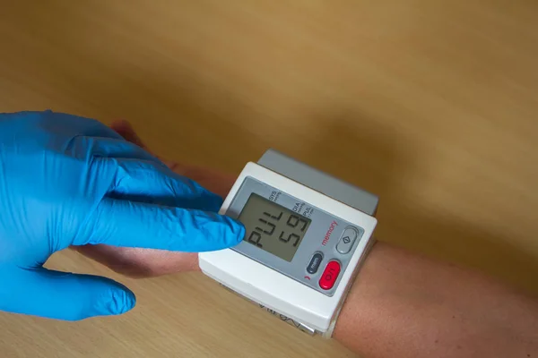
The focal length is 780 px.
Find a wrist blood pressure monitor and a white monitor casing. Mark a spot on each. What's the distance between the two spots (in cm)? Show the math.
Wrist blood pressure monitor: at (294, 241), depth ≈ 38.6 cm
White monitor casing: at (278, 282), depth ≈ 37.5 cm
Gap across the image ≈ 2.1 cm
Depth gap = 38.6 − 37.5 = 1.1 cm
Distance = √(gap across the image² + depth gap²) = √(2.1² + 1.1²) = 2.4 cm
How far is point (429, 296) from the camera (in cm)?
39.7
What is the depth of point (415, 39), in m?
0.501
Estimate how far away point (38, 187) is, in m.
0.369
